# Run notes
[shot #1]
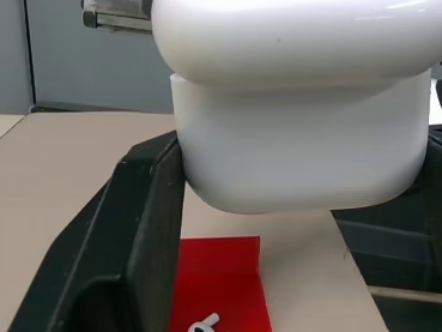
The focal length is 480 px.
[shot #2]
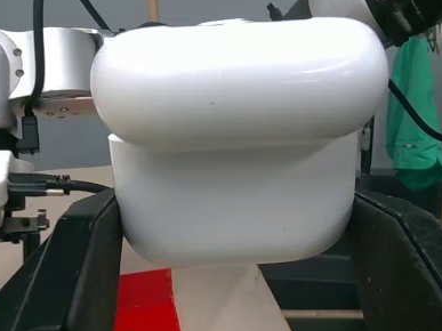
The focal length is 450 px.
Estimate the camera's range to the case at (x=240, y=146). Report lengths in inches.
Around 3.2 in.
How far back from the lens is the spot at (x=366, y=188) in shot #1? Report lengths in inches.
Around 3.6 in.
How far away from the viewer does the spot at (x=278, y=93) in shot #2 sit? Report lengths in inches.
Around 2.9 in.
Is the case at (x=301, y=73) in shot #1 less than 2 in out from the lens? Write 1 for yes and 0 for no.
0
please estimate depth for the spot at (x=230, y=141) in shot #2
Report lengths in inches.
Around 3.1 in.
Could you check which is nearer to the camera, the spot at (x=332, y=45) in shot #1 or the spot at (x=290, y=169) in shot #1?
The spot at (x=332, y=45) in shot #1.
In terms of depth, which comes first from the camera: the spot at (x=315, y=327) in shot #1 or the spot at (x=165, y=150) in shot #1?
The spot at (x=165, y=150) in shot #1.
